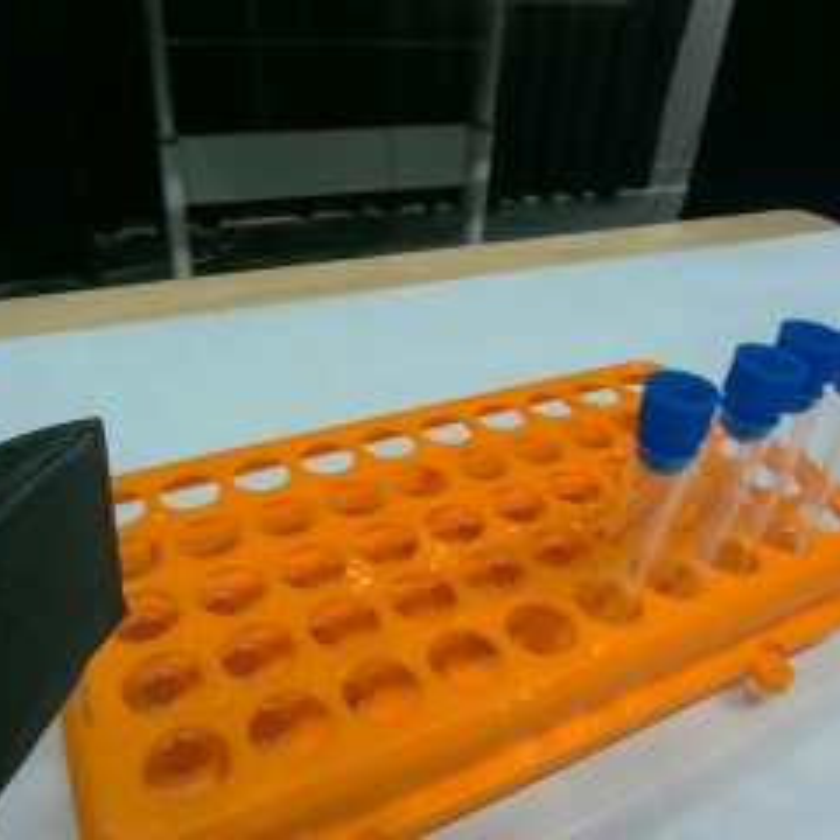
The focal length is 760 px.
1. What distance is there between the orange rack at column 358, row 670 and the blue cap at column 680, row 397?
Roughly 0.098 m.
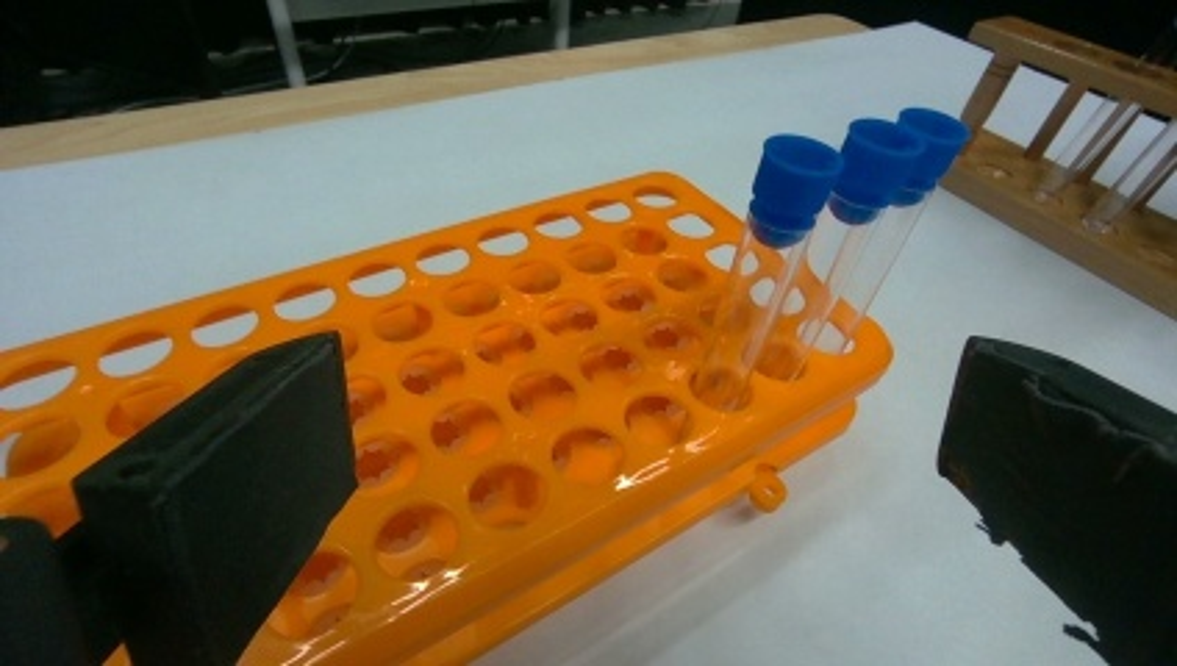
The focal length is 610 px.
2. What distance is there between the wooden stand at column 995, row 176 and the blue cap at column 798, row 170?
Roughly 0.312 m.
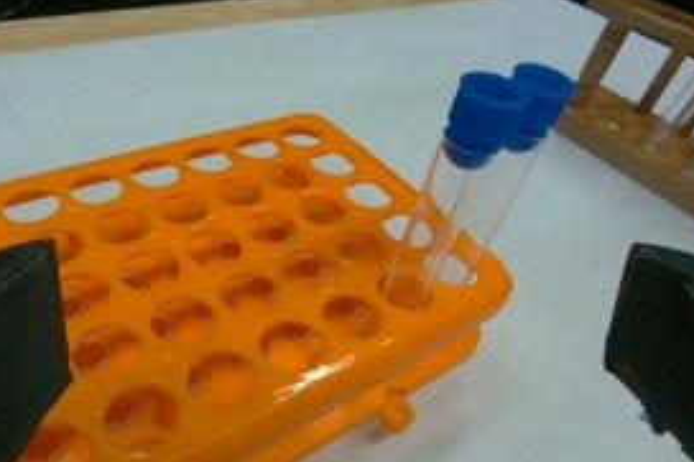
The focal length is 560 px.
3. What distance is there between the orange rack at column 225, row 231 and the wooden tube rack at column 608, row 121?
Roughly 0.304 m.
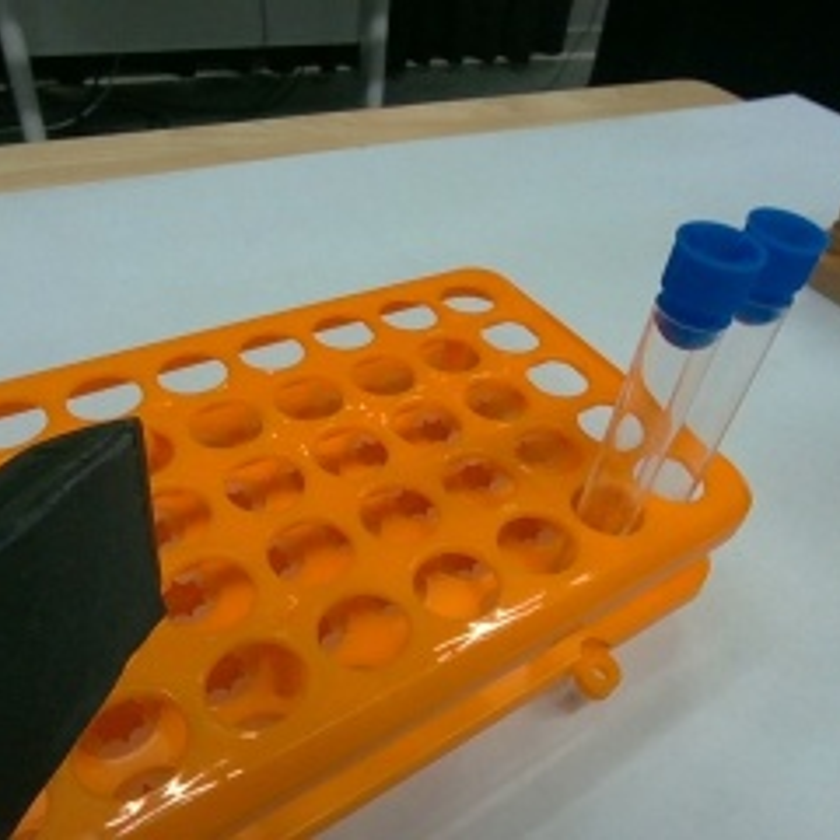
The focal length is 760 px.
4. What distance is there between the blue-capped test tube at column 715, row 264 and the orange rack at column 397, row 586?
Roughly 0.088 m.
